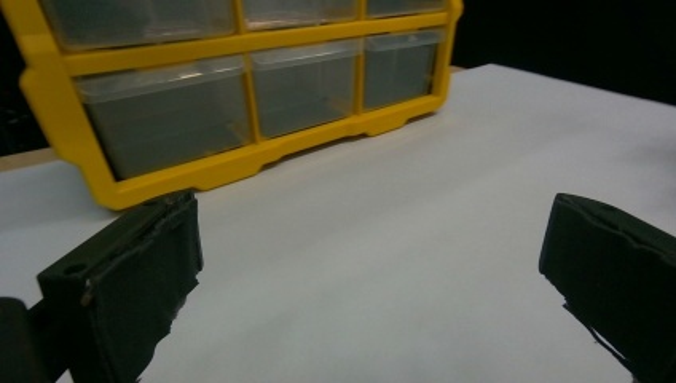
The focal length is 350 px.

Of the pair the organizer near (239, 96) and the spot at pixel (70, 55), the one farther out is the organizer near (239, 96).
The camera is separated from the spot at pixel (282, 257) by 237 mm.
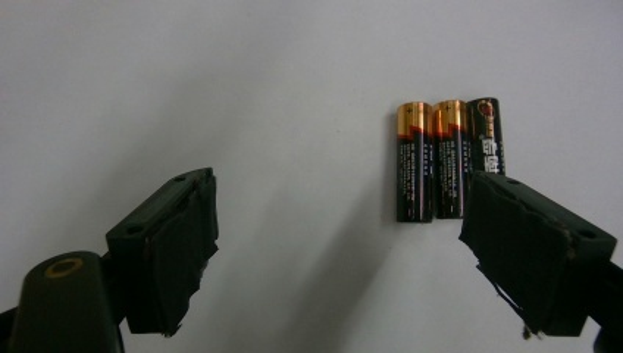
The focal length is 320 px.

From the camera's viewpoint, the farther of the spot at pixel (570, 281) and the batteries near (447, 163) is the batteries near (447, 163).
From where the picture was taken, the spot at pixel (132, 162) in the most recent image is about 130 mm away.
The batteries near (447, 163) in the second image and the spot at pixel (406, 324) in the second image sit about 67 mm from each other.
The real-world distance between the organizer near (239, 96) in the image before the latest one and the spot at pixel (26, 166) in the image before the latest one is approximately 236 mm.
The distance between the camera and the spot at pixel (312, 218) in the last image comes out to 132 mm.
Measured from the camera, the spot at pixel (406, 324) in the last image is 129 mm away.
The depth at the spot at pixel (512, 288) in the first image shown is 215 mm.
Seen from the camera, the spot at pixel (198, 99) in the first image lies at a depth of 278 mm.
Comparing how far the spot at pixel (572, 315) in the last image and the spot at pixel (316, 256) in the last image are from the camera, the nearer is the spot at pixel (572, 315) in the last image.
